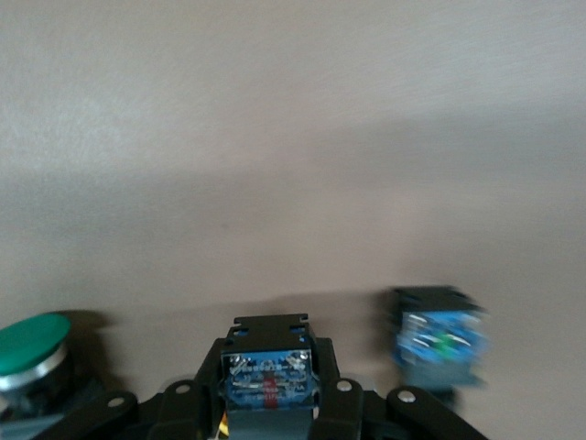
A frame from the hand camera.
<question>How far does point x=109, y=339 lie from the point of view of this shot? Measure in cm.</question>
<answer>18.4 centimeters</answer>
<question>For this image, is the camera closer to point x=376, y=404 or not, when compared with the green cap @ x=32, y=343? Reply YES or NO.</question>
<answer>YES</answer>
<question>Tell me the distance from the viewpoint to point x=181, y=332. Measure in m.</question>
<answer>0.182 meters</answer>
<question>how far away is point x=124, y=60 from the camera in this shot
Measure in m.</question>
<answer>0.151 meters</answer>
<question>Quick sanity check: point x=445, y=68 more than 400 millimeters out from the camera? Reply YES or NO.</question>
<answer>NO</answer>
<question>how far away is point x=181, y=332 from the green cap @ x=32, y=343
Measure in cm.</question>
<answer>6.5 centimeters</answer>
